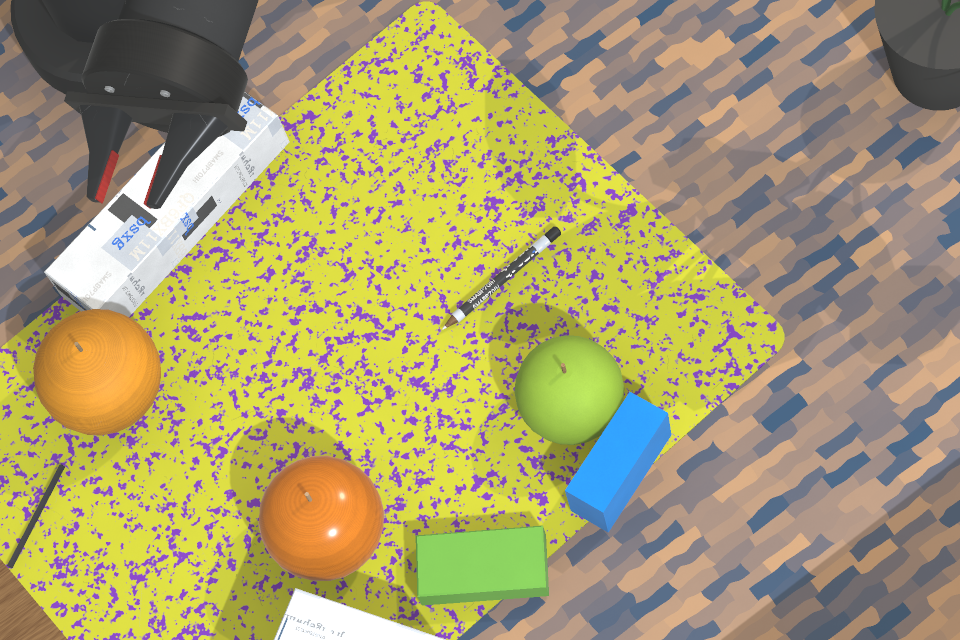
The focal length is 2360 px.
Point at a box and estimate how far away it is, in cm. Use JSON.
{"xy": [164, 236], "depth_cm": 149.8}
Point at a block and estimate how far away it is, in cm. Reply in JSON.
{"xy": [482, 565], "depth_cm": 140.4}
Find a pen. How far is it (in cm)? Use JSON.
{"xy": [503, 276], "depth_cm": 149.2}
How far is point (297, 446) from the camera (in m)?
1.472
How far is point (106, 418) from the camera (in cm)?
144.4
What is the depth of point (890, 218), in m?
1.482
